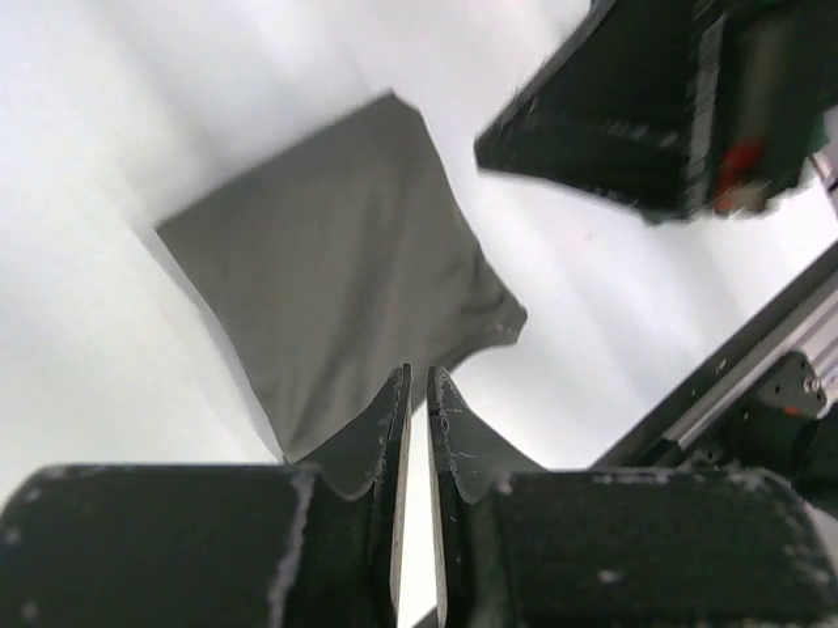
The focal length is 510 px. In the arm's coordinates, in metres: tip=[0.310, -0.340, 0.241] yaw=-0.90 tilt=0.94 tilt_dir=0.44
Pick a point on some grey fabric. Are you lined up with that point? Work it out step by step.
Grey fabric: pixel (338, 267)
Spot straight below the gripper: (333, 352)
Gap right in the image ≈ 0.002 m
Gap up in the image ≈ 0.054 m
Image right, in the arm's axes = (cos(yaw), sin(yaw)) = (cos(-0.90), sin(-0.90)) = (0.622, -0.783)
Image up, in the arm's axes = (-sin(yaw), cos(yaw)) = (0.783, 0.622)
Move = gap right × image right + gap up × image up = 0.002 × (0.622, -0.783) + 0.054 × (0.783, 0.622) = (0.044, 0.032) m
New position = tip + move = (0.310, -0.340) + (0.044, 0.032) = (0.354, -0.308) m
Distance to move = √(0.044² + 0.032²) = 0.054 m
Lined up (within 0.02 m)? 0.054 ≥ 0.02, so no
